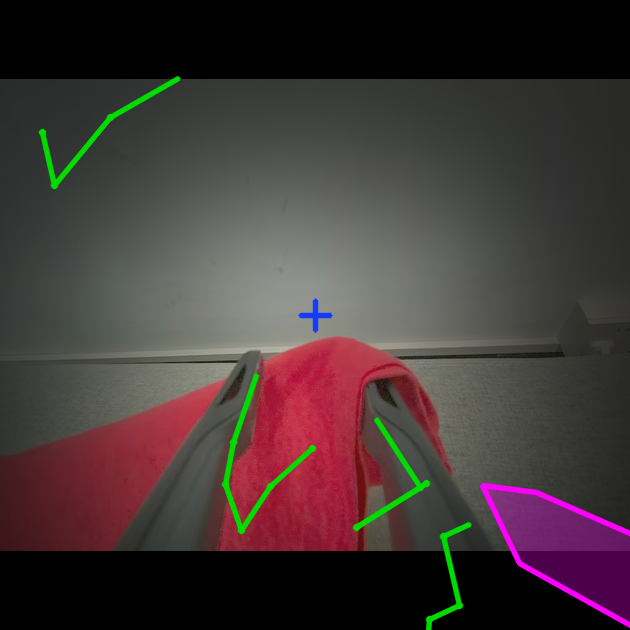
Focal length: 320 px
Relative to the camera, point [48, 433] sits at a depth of 9.5 in.
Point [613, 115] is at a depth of 10.1 in.
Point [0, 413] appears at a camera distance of 10.8 in.
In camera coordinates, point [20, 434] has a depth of 9.8 in.
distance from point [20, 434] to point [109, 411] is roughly 3.4 in
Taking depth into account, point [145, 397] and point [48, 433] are 3.4 in apart.
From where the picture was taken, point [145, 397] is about 9.5 in away.
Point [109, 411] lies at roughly 9.5 in from the camera.
